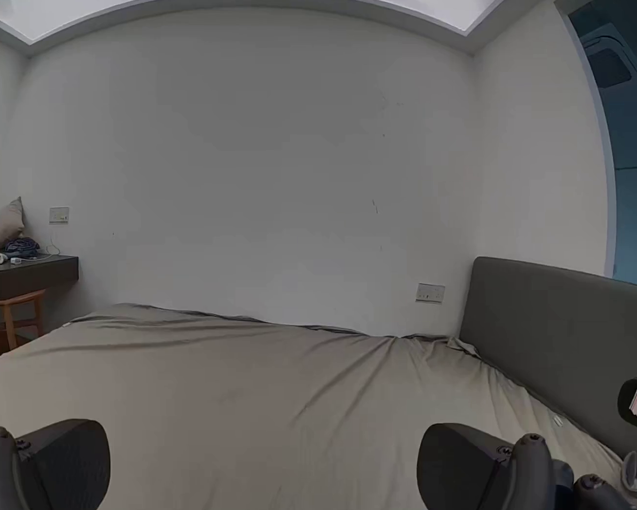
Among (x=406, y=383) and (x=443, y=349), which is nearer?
(x=406, y=383)

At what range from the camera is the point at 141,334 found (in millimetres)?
900

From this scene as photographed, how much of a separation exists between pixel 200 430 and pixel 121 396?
241mm

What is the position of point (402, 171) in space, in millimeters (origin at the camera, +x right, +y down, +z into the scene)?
(452, -445, 1405)

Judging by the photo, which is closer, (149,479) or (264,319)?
(149,479)

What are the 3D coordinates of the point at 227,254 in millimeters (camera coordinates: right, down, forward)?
(-444, -6, 1309)

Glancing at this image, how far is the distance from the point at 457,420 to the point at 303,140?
1326mm

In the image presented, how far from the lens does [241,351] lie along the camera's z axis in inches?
37.30

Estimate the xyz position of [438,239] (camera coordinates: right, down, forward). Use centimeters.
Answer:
(66.3, -9.6, 145.4)

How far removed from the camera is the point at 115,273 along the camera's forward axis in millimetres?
1226

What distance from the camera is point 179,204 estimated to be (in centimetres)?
126.0

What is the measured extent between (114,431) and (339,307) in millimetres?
1152

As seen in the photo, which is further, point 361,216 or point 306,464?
point 361,216

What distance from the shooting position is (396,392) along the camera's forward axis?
2.650 feet

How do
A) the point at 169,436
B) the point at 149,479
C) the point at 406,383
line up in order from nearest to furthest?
1. the point at 149,479
2. the point at 169,436
3. the point at 406,383

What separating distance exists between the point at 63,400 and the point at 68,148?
1.53 metres

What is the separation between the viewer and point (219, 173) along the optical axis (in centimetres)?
128.0

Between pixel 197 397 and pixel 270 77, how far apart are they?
1.49 metres

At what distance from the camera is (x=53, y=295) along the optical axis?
1.16 metres

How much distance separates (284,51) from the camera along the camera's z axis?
50.42 inches

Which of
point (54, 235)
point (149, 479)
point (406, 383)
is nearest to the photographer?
point (149, 479)

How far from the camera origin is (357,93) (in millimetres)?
1349

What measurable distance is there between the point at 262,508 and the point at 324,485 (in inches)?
5.19
